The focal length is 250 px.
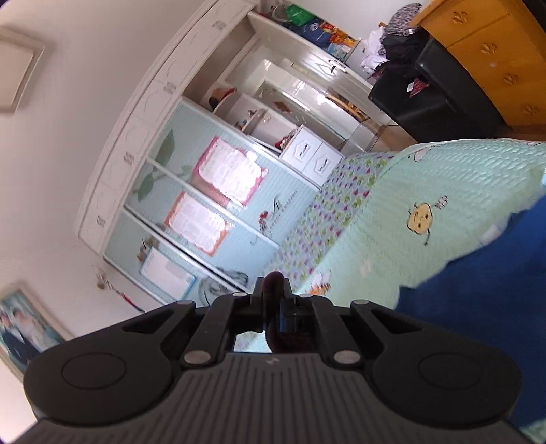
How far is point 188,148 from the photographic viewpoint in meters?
2.67

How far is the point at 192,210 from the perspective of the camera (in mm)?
2783

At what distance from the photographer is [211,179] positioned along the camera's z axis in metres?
2.74

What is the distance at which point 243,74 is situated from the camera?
272.8cm

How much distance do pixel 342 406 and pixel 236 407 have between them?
2.1 cm

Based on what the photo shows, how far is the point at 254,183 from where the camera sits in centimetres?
275.2

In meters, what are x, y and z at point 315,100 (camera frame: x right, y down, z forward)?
(0.522, -1.452, 2.818)

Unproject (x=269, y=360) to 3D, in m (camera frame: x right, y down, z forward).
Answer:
(-0.001, 0.034, 0.054)

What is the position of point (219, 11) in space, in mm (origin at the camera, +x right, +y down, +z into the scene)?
(-597, -2346, 2081)

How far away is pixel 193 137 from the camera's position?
2.65 meters

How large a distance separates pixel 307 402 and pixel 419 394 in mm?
25

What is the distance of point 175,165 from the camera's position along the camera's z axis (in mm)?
2704

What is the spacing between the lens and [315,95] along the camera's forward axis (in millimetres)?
2814

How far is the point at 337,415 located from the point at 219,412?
0.02 m

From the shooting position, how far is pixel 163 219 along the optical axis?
2782 millimetres
